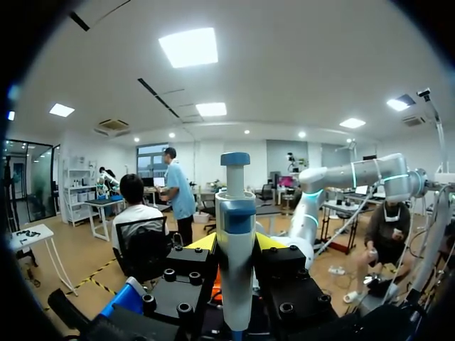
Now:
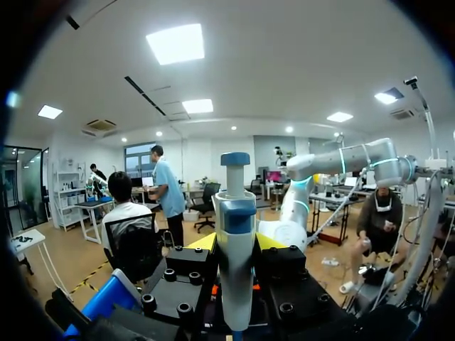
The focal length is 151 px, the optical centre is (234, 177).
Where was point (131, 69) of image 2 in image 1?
[144, 72]
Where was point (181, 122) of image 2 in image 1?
[194, 124]
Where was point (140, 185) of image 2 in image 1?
[151, 185]
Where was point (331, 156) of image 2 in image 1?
[343, 170]
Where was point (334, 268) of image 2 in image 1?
[340, 277]
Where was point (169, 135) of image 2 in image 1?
[182, 137]
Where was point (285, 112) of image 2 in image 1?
[298, 117]
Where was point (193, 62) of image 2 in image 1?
[206, 66]
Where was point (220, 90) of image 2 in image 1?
[233, 94]
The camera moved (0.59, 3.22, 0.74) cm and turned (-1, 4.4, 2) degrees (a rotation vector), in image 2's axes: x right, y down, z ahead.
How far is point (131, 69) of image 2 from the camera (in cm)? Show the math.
Same point in image 1: (144, 72)
Lens distortion: too large to triangulate
Estimated depth ≈ 125.6 cm
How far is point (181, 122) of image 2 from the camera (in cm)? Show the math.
Same point in image 1: (194, 124)
Lens distortion: too large to triangulate
Estimated depth ≈ 357.7 cm
